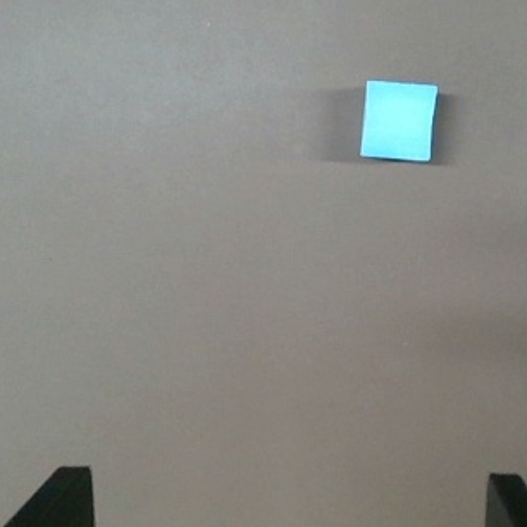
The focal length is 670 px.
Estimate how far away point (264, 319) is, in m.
0.643
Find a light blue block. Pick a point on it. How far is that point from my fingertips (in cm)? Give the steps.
Where the fingertips would meet: at (290, 511), depth ~ 16.4 cm
Light blue block: at (398, 126), depth ~ 54.9 cm
Ahead = object depth - fingertip depth = 54.9 - 16.4 = 38.5 cm
Right of the fingertips ~ 6.5 cm
Down from the fingertips ~ -17.1 cm
Straight-line distance = sqrt(ahead**2 + right**2 + down**2) = sqrt(38.5**2 + 6.5**2 + (-17.1)**2) = 42.6 cm
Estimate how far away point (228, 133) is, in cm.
61.5
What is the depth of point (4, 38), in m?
0.613
